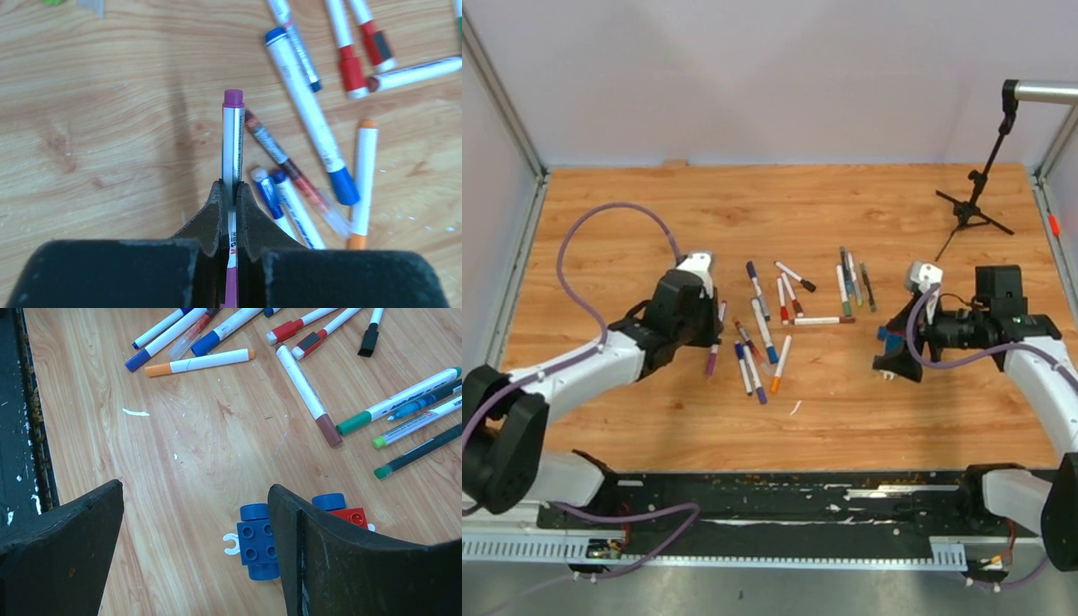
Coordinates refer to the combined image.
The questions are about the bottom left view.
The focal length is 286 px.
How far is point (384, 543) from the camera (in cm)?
7.0
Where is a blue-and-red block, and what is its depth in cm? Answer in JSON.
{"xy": [257, 539], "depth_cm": 21.6}
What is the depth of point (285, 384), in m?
0.296
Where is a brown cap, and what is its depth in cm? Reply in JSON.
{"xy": [328, 429], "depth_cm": 26.7}
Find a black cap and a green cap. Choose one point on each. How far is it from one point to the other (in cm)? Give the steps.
Black cap: at (368, 342), depth ≈ 28.0 cm
Green cap: at (354, 423), depth ≈ 26.4 cm
Gap across the image ≈ 8.5 cm
Depth gap = 28.0 − 26.4 = 1.6 cm
Total distance = √(gap across the image² + depth gap²) = √(8.5² + 1.6²) = 8.6 cm
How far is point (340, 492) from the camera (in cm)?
24.1
